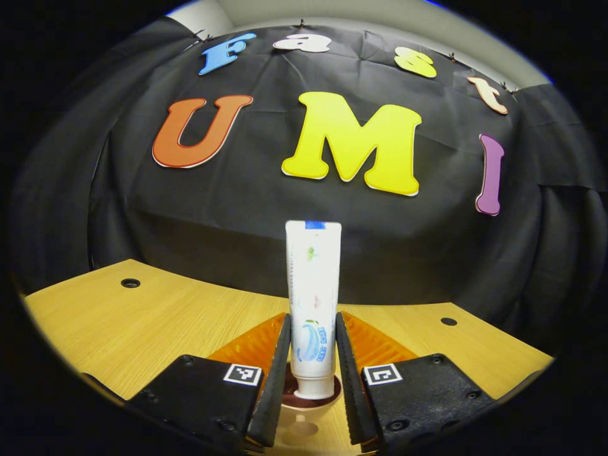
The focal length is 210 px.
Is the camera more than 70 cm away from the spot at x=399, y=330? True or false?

False.

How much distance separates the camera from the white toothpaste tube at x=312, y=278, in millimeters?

115 mm.

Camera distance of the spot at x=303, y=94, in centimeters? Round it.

43 cm.

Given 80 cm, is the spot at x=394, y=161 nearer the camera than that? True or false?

True.

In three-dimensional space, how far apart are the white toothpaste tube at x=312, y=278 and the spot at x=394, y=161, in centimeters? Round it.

43 cm.

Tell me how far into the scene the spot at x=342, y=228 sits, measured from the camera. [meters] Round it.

0.44 m.

